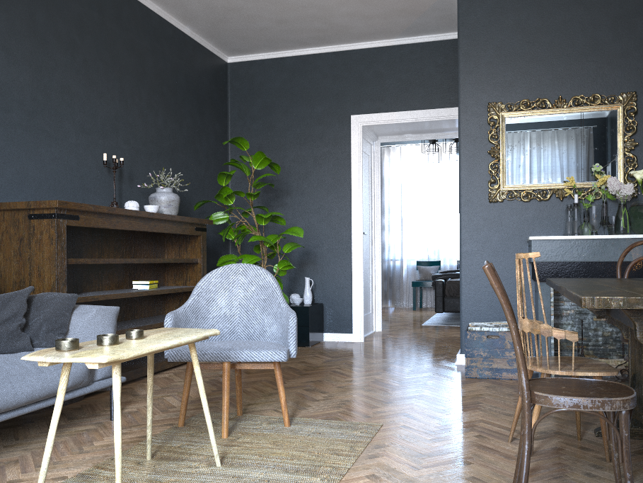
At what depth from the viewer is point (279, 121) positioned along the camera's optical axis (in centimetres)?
660

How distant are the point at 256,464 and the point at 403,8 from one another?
14.1ft

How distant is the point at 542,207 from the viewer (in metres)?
4.76

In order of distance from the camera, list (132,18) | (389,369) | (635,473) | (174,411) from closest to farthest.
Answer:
(635,473) < (174,411) < (389,369) < (132,18)

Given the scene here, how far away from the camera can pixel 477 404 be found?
3.54 metres

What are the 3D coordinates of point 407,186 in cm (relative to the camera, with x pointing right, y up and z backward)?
(147, 93, -1073)

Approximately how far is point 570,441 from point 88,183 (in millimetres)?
3510

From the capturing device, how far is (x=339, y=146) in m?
6.41

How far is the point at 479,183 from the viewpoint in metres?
4.90

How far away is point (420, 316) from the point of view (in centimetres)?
905

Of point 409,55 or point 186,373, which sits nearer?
point 186,373

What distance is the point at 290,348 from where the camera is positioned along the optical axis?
3.00 m

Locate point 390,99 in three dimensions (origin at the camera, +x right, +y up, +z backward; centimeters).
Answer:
(68, 141, -627)

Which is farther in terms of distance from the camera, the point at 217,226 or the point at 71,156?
the point at 217,226

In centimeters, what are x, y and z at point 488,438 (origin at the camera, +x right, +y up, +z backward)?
(77, -90, -285)

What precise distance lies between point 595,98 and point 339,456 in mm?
3440

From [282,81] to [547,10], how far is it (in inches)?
110

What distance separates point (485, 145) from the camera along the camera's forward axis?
4.89m

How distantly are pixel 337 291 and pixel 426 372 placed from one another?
78.4 inches

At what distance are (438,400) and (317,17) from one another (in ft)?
12.0

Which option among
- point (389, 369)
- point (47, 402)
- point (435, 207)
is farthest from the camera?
point (435, 207)

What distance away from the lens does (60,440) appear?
9.42ft

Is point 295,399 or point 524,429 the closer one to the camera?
point 524,429
